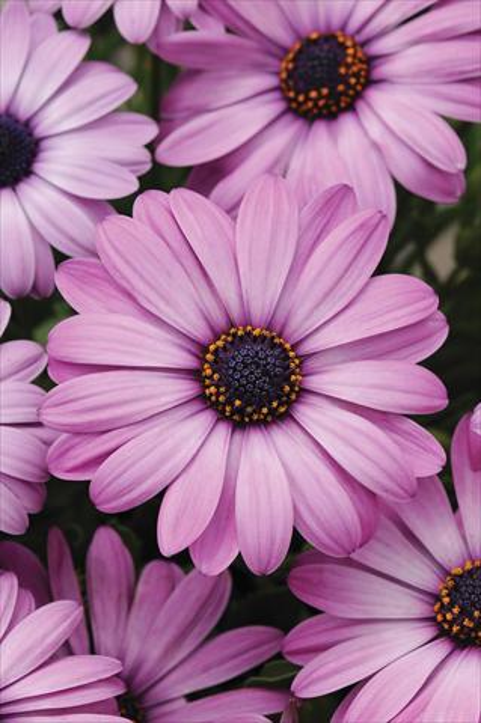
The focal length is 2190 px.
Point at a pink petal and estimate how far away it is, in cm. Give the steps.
Position in the image: (115, 399)
Opposite edges: (42, 411), (198, 384)
Span in the image = sqrt((198 - 42)^2 + (411 - 384)^2) = 158 px
Real span: about 2.3 cm
Depth = focal length * real span / span in the image = 2190 * 2.3 / 158 = 31.9 cm
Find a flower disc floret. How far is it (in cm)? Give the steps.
Position in the image: (251, 375)
Opposite edges: (204, 359), (299, 390)
Span in the image = sqrt((299 - 204)^2 + (390 - 359)^2) = 100 px
Real span: about 1.5 cm
Depth = focal length * real span / span in the image = 2190 * 1.5 / 100 = 32.9 cm
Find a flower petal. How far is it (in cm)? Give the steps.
Position in the image: (264, 243)
Opposite edges: (258, 326), (272, 176)
Span in the image = sqrt((272 - 258)^2 + (326 - 176)^2) = 151 px
Real span: about 2.3 cm
Depth = focal length * real span / span in the image = 2190 * 2.3 / 151 = 33.4 cm
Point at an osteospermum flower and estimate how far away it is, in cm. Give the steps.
Position in the image: (243, 372)
Opposite edges: (53, 330), (439, 408)
Span in the image = sqrt((439 - 53)^2 + (408 - 330)^2) = 394 px
Real span: about 6.0 cm
Depth = focal length * real span / span in the image = 2190 * 6.0 / 394 = 33.4 cm
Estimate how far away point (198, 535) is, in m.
0.319
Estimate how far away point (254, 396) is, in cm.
33.6
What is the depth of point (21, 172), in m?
0.364
